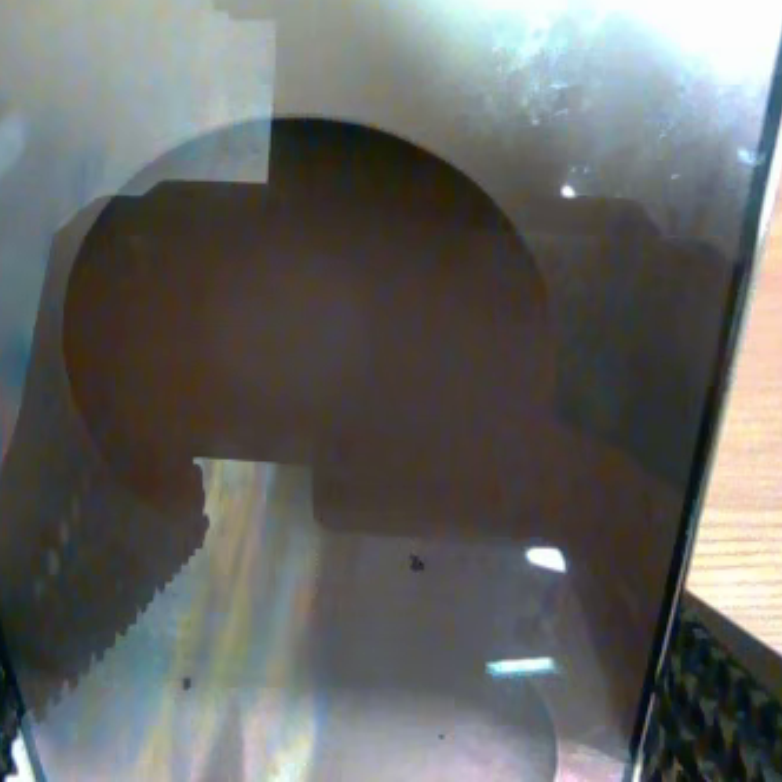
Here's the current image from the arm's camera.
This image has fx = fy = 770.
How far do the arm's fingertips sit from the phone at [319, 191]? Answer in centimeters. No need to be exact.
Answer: About 6 centimeters.
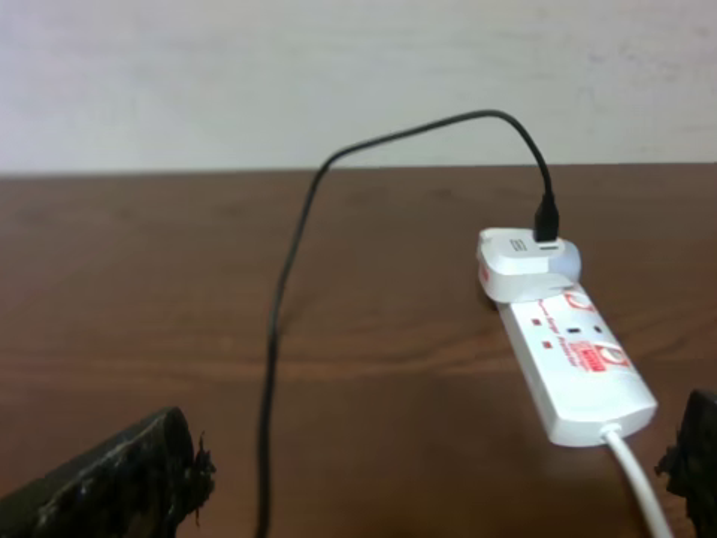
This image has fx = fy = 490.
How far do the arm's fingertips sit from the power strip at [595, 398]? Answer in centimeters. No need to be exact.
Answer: About 21 centimeters.
